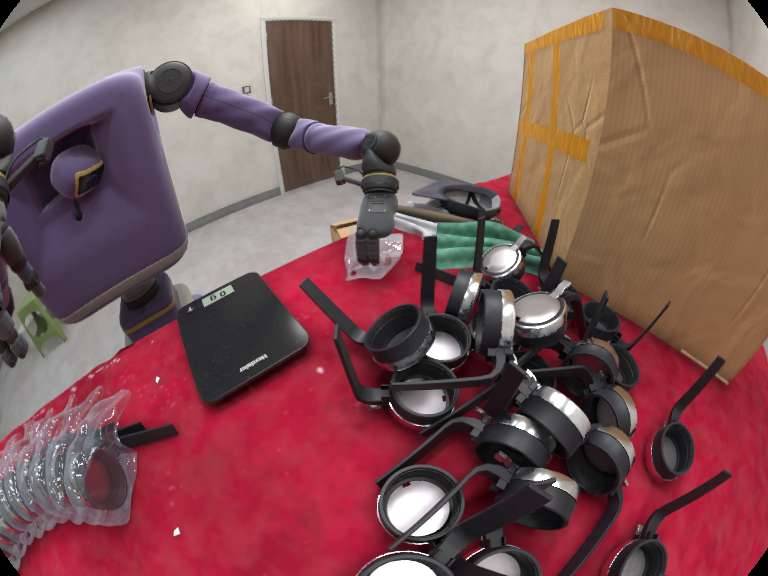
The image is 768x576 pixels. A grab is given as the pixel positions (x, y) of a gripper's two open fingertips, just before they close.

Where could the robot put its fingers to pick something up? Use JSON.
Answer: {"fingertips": [[654, 427], [673, 484]]}

